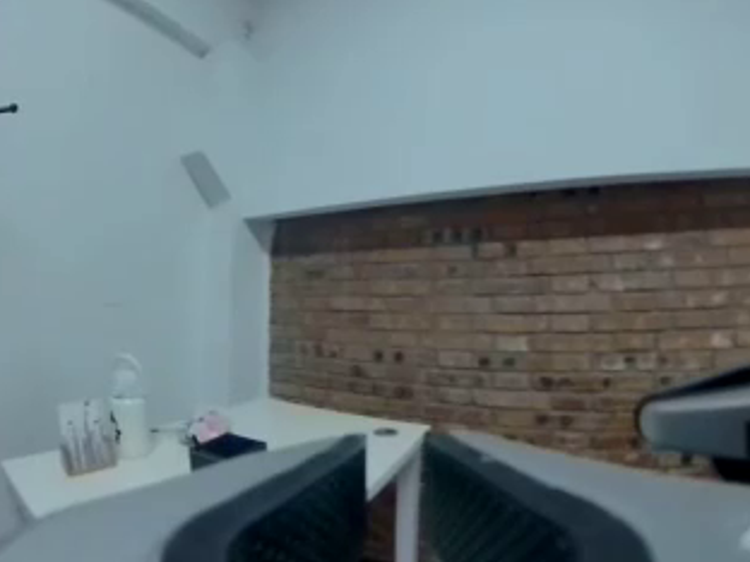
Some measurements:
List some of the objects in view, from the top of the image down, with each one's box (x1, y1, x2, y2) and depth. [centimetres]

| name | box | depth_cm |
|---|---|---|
| white bottle | [111, 353, 151, 459] | 60.5 |
| white tissue box | [58, 401, 118, 476] | 53.3 |
| black box | [190, 432, 267, 471] | 51.4 |

